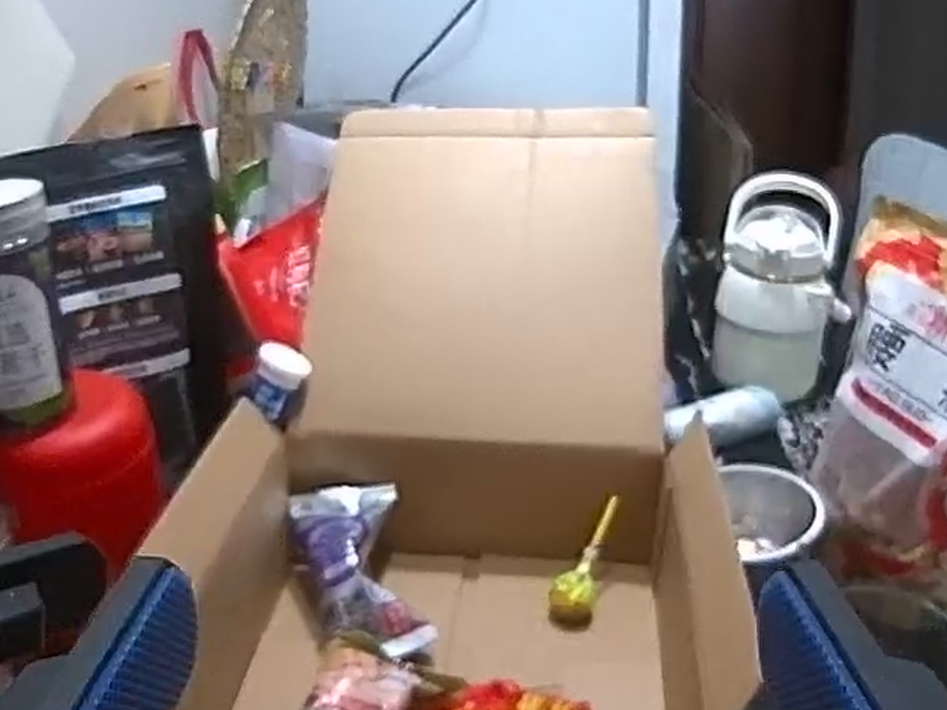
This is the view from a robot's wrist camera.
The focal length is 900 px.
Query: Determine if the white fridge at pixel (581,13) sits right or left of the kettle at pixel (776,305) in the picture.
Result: Left.
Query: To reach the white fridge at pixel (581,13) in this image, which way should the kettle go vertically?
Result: Up.
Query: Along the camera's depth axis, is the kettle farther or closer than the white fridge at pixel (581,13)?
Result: Closer.
